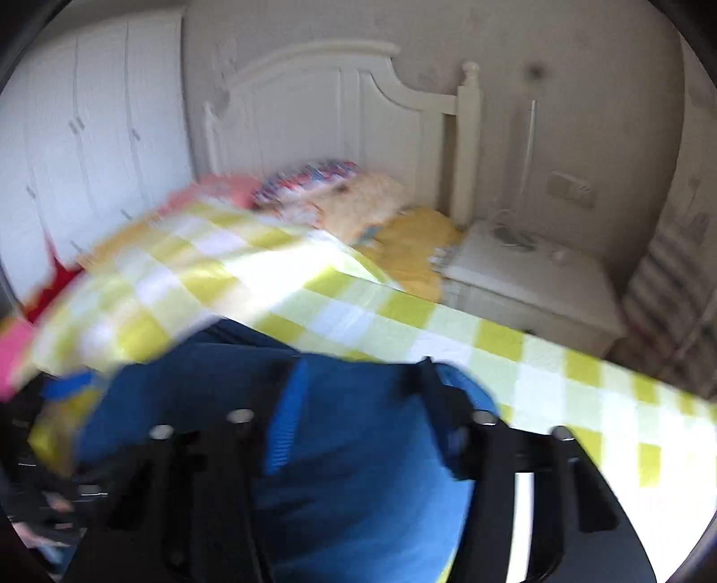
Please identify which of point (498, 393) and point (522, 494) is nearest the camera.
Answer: point (522, 494)
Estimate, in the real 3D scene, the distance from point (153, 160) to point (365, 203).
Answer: 63.3 in
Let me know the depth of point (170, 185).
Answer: 59.5 in
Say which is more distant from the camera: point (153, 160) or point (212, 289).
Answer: point (153, 160)
